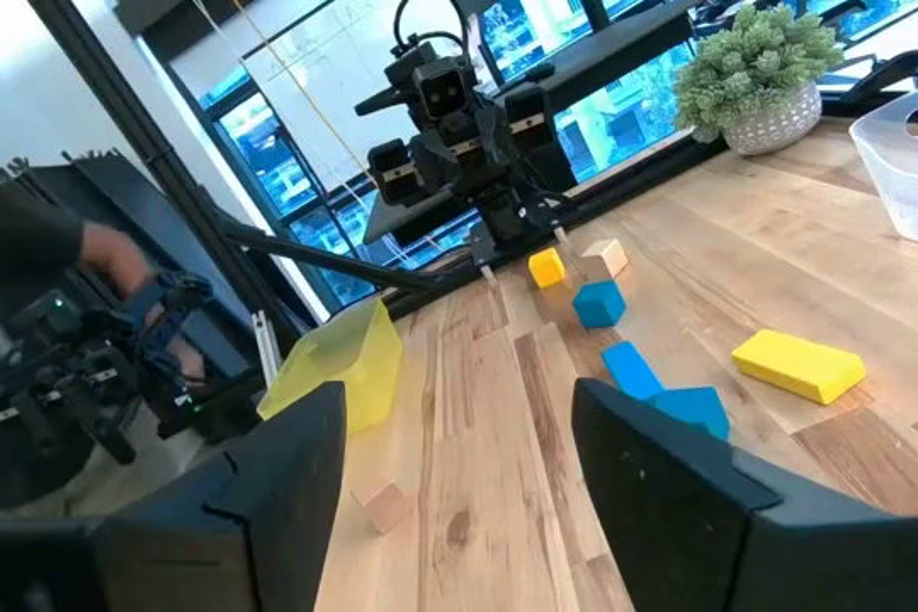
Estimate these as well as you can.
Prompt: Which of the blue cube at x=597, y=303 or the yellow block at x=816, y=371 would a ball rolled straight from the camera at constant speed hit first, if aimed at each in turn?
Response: The yellow block.

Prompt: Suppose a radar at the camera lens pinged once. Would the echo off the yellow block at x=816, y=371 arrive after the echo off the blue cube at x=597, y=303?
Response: No.

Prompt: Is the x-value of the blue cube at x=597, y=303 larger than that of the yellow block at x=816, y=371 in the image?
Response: No.

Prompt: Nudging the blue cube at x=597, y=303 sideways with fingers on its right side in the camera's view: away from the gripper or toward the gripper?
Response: Toward the gripper.

